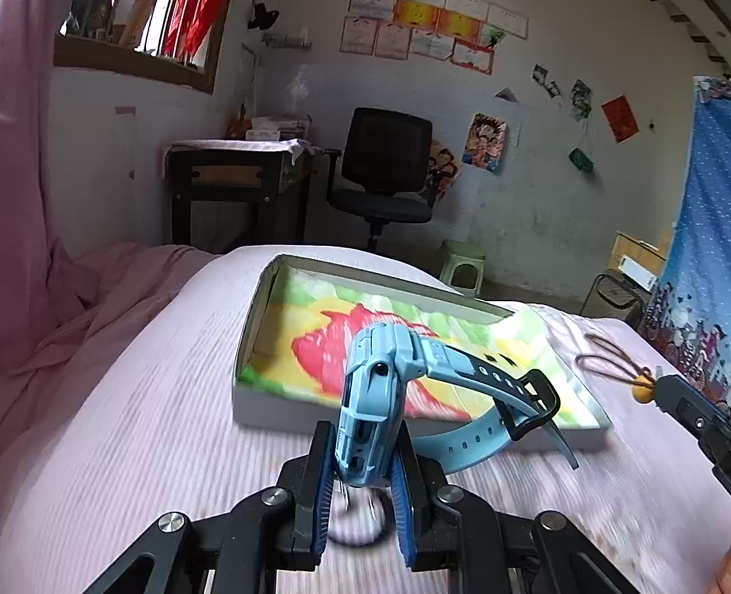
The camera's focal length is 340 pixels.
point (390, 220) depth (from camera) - 163cm
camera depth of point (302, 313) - 35cm
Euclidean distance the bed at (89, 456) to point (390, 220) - 158cm
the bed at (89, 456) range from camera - 15cm
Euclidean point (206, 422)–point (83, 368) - 35cm
